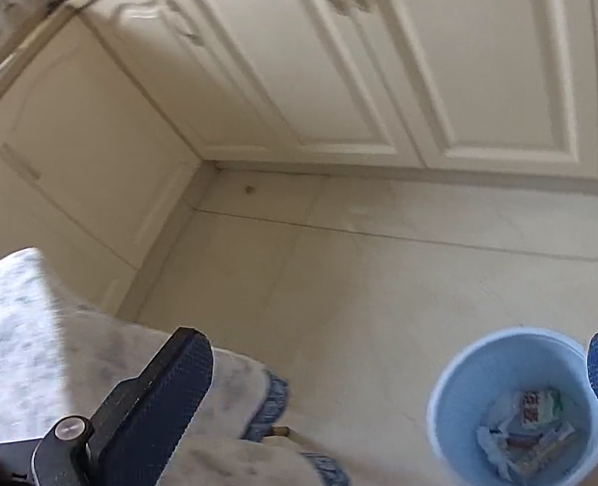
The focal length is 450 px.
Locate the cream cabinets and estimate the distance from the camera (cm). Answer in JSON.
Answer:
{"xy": [444, 11], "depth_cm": 64.5}

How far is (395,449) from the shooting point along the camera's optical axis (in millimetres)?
835

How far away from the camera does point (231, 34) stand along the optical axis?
0.929 meters

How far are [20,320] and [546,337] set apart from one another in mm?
645

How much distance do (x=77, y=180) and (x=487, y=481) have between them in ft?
4.039

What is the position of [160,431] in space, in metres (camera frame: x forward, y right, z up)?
(0.093, -0.033, -0.042)

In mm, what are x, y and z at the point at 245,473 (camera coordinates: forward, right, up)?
(320, -49, -177)

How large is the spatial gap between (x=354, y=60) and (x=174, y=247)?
3.091 feet

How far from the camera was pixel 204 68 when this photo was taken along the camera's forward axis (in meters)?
1.088

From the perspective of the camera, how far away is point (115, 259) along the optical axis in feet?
4.398

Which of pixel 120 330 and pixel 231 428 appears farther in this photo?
pixel 231 428

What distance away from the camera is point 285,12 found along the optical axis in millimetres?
804

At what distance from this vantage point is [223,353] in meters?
0.514

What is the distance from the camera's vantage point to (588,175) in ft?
2.666

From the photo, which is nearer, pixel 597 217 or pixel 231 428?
pixel 231 428

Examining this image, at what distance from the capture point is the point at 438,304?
951 mm

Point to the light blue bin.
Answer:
(459, 460)

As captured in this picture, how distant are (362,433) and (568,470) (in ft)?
1.381

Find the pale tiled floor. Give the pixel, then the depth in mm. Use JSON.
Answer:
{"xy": [481, 269], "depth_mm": 939}

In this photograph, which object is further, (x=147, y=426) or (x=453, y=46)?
(x=453, y=46)
